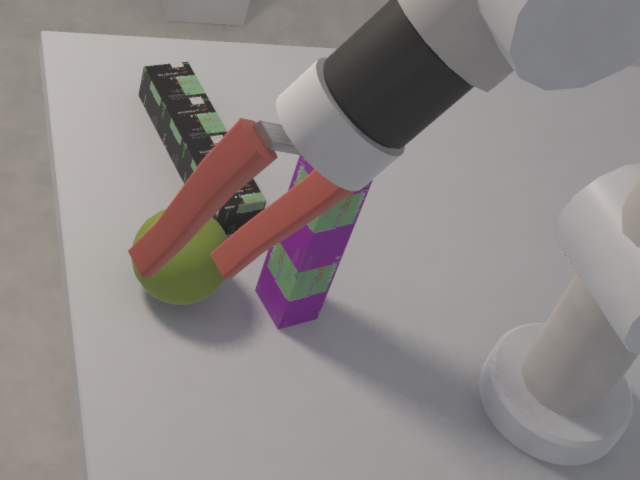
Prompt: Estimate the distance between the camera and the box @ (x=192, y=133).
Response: 113.4 centimetres

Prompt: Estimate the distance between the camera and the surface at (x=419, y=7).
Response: 58.7 centimetres

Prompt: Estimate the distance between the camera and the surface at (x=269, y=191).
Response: 116.5 centimetres

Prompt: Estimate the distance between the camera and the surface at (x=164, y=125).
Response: 116.0 centimetres

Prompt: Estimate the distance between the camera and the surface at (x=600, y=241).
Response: 90.8 centimetres

